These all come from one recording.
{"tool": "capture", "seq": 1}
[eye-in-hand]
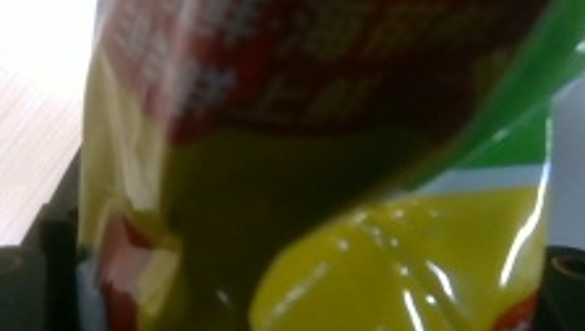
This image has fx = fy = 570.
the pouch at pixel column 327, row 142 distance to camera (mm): 57
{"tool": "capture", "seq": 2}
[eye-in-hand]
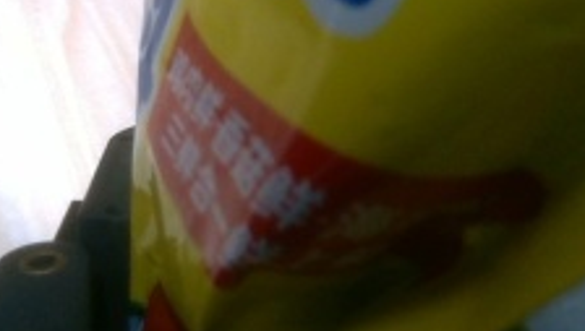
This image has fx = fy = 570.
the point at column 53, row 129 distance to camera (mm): 201
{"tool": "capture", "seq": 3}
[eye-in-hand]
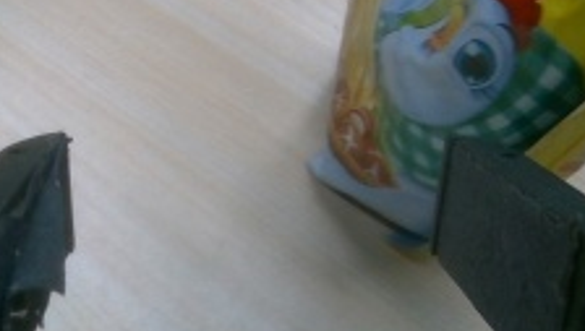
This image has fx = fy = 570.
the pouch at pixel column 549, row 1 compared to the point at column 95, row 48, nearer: pouch at pixel column 549, row 1
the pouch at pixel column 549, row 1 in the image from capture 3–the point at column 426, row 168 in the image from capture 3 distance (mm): 52
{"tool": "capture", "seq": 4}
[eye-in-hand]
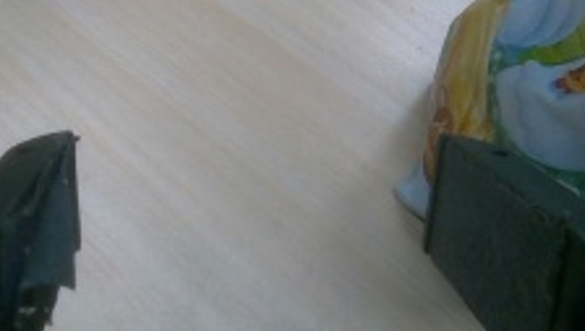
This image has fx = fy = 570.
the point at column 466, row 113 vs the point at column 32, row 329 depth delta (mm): 98
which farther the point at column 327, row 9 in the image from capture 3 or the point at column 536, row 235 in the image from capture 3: point at column 327, row 9 in the image from capture 3
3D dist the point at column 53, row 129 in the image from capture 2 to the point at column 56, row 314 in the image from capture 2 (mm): 154
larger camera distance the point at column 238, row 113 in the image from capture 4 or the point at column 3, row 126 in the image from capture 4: point at column 238, row 113 in the image from capture 4
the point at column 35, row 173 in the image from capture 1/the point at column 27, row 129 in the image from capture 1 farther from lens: point at column 35, row 173 in the image from capture 1
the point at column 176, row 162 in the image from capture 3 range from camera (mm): 187
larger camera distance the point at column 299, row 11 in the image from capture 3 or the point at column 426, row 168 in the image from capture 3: point at column 299, row 11 in the image from capture 3
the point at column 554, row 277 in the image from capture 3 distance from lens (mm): 78
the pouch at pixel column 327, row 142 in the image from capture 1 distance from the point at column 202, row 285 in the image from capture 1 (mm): 20
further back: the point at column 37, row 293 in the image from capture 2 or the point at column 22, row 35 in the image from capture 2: point at column 22, row 35 in the image from capture 2
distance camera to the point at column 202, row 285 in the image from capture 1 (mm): 61
